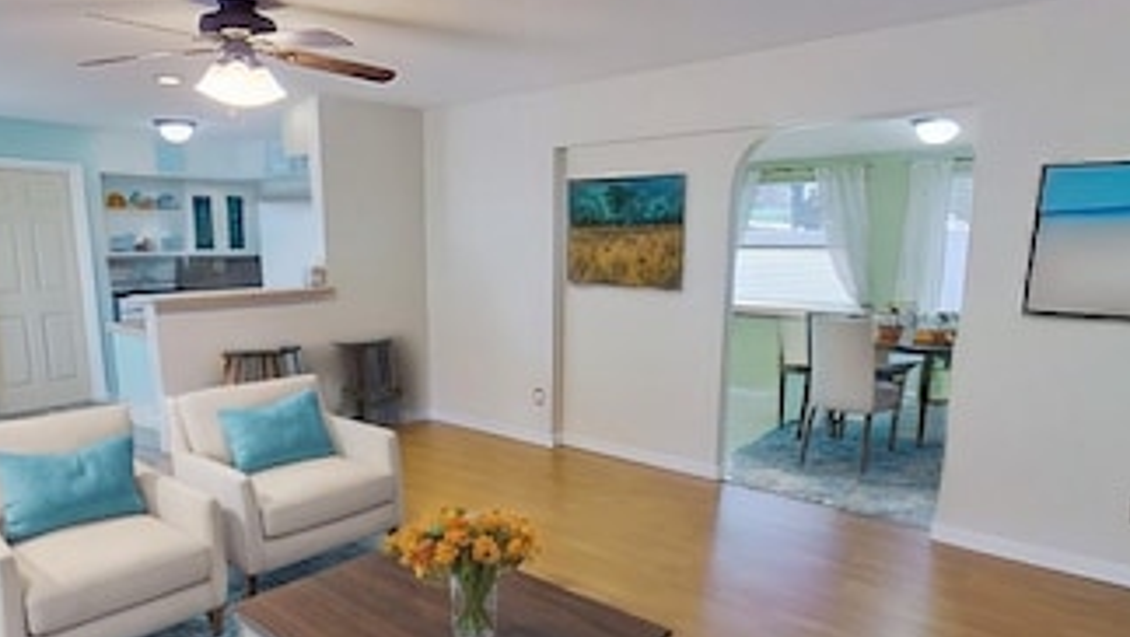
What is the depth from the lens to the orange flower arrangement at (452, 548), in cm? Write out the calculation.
Opposite edges: (385, 549), (537, 534)
Actual size across the view: about 37.6 cm
Size in the image = sqrt((537 - 385)^2 + (549 - 534)^2) = 153 px
Focal length: about 770 px
Depth = focal length * actual size / size in the image = 770 * 37.6 / 153 = 189.2 cm
